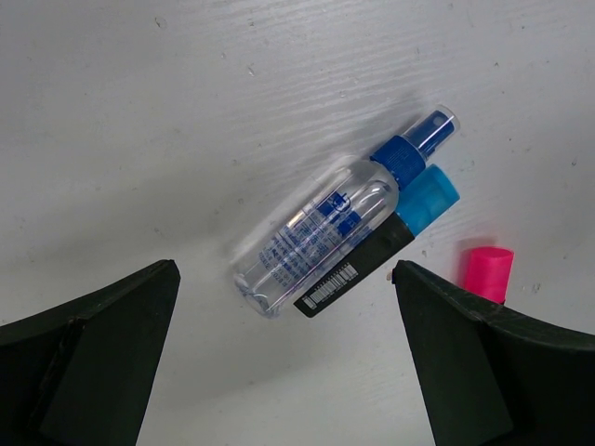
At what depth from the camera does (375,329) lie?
0.746ft

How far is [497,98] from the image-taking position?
192mm

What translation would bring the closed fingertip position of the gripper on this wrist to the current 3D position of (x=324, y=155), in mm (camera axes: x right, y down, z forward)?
(18, -53, 35)

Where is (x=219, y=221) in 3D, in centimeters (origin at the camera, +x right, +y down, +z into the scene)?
(-4.1, -0.3, 18.5)

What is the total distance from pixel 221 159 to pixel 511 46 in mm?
158

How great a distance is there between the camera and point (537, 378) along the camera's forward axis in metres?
0.06

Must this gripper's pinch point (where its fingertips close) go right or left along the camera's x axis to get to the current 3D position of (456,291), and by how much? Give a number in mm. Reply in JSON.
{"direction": "right", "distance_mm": 52}

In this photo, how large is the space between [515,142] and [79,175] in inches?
8.91

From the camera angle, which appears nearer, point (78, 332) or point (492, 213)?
point (78, 332)

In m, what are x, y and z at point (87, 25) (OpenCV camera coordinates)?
(-0.087, -0.083, 0.147)

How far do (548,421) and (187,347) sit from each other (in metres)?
0.18

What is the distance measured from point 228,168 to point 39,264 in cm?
10.3

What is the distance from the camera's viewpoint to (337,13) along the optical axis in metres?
0.16

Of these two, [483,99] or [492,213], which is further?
[492,213]

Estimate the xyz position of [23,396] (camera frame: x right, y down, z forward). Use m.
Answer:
(-0.052, 0.032, 0.068)

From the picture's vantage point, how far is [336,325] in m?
0.22

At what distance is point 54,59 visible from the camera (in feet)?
0.49

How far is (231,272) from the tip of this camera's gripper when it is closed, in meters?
0.06

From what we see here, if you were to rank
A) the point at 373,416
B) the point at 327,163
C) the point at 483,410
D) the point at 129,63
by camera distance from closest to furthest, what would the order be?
the point at 483,410
the point at 129,63
the point at 327,163
the point at 373,416

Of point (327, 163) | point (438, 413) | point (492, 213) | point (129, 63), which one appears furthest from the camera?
point (492, 213)

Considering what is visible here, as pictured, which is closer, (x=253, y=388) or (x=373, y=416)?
(x=253, y=388)

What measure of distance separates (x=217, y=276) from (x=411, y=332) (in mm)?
107

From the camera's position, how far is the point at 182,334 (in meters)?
0.20

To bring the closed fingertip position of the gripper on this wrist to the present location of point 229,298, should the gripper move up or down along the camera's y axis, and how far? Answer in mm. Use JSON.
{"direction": "down", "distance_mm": 23}

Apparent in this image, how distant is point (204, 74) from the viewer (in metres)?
0.16

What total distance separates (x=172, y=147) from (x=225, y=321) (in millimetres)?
99

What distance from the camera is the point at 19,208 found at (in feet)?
0.54
